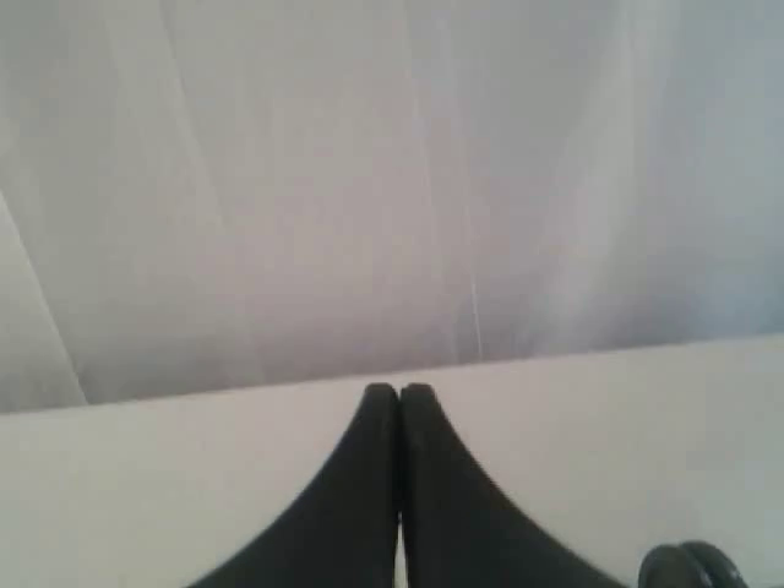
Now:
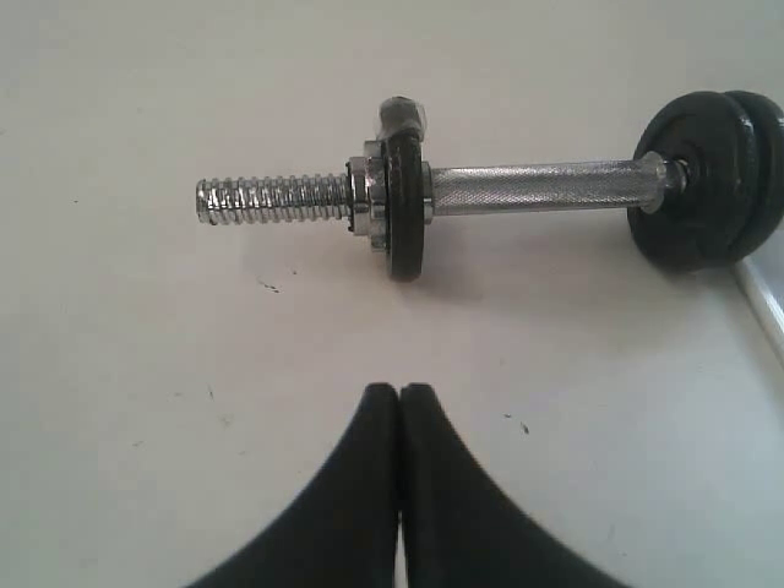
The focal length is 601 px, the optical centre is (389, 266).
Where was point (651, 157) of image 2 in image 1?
out of view
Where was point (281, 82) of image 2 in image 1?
hidden
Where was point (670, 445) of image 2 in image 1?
out of view
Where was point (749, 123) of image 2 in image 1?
[707, 578]
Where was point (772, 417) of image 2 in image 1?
out of view
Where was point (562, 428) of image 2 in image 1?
out of view
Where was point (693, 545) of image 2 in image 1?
out of view
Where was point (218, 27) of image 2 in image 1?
[284, 436]
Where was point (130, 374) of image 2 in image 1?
out of view
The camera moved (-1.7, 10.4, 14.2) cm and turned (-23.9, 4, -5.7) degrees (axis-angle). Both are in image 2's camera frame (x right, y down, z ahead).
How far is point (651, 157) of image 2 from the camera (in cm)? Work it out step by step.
Same point in image 1: out of view, so can't triangulate
Depth ≈ 32.2 cm
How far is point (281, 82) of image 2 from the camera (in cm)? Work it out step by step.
Same point in image 1: hidden, so can't triangulate
Depth ≈ 48.2 cm
